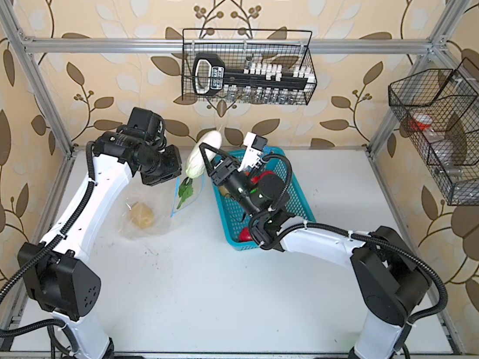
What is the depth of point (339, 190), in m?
1.103
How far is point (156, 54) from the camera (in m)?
0.972
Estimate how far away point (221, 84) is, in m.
0.873
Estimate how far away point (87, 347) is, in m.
0.597
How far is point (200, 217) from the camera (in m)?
1.031
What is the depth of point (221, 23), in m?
0.895
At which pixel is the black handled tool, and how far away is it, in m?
(210, 77), 0.853 m
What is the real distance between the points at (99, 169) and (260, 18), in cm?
64.6
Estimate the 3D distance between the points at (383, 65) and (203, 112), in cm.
58.8
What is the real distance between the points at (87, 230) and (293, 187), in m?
0.689
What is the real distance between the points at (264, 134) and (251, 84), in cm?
37.0
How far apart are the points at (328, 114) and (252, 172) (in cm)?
57.5
